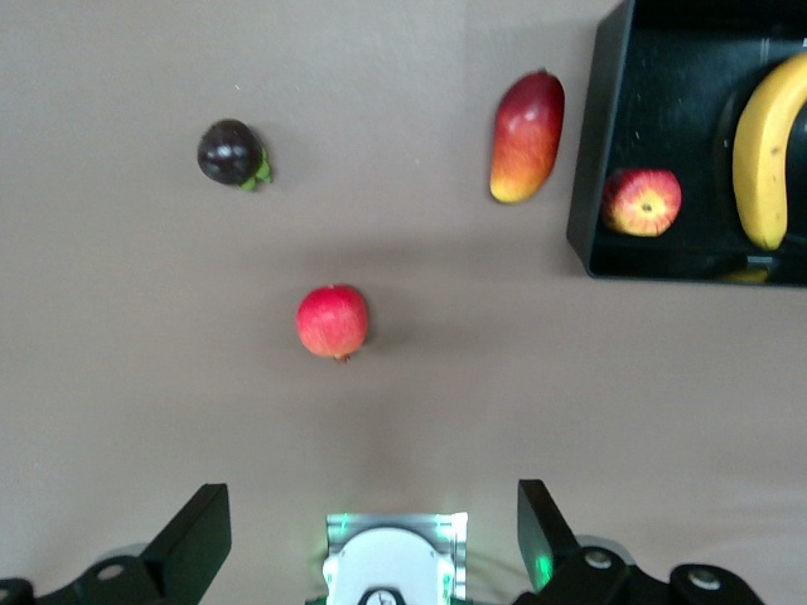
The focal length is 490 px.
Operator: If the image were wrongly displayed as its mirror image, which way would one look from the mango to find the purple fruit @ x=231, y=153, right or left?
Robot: right
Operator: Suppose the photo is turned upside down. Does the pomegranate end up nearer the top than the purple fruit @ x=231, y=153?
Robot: yes
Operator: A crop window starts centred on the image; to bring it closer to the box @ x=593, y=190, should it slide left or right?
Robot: right
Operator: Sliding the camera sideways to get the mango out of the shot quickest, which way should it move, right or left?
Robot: left
